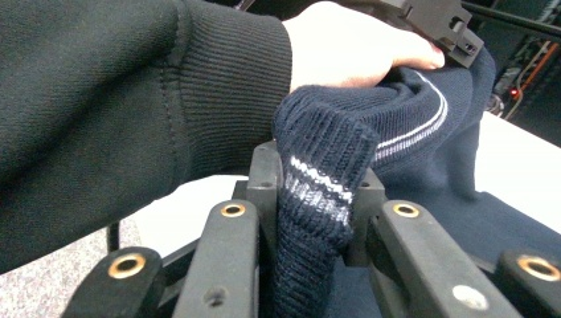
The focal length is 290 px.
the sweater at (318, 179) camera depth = 0.08 meters
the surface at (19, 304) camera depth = 0.75 meters
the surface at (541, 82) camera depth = 1.54 meters
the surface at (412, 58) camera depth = 0.19 meters
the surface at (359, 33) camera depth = 0.16 meters
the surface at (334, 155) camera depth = 0.08 meters
